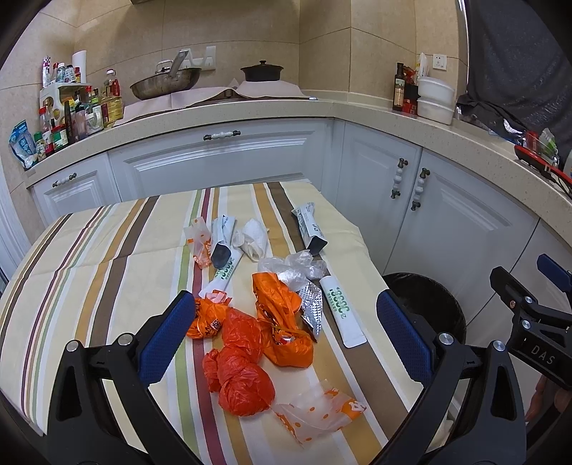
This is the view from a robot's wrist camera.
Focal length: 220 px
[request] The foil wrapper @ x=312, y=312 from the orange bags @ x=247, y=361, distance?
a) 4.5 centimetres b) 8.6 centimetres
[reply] b
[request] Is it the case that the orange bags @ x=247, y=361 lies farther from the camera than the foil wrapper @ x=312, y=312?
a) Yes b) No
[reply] b
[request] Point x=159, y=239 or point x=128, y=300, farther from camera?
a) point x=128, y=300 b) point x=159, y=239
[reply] b
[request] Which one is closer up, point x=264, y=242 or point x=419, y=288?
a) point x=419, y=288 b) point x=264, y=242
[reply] b
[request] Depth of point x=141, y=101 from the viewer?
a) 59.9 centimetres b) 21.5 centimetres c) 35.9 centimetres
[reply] a
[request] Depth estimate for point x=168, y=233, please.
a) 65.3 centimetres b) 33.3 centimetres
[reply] b
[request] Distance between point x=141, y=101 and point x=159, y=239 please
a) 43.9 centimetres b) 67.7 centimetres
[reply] b
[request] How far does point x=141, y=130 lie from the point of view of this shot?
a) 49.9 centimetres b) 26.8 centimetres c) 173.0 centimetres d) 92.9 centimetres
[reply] a
